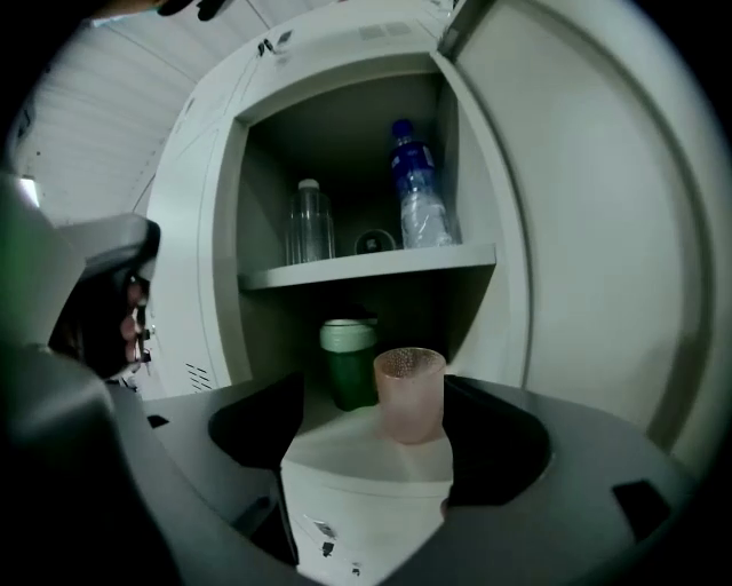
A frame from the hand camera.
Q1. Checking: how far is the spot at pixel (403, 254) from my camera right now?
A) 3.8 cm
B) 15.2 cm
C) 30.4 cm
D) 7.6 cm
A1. B)

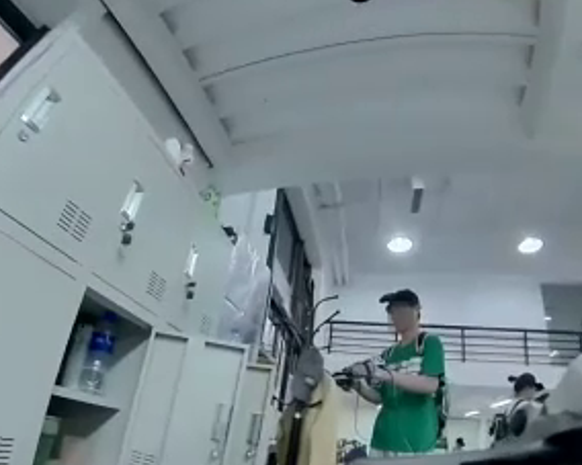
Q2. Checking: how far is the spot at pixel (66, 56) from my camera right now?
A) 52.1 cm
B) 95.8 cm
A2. A)

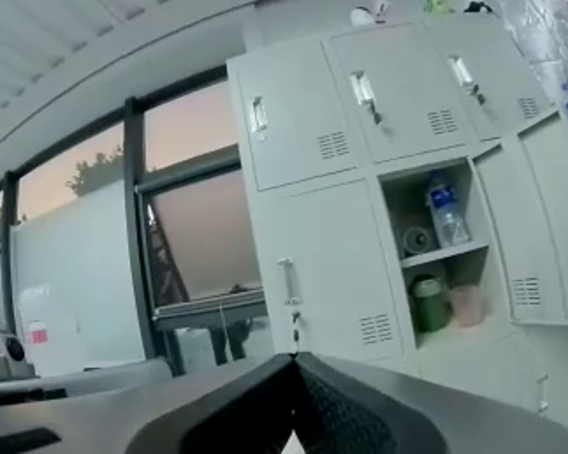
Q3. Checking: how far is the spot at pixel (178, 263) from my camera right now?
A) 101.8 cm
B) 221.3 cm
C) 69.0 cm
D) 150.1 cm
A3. D)

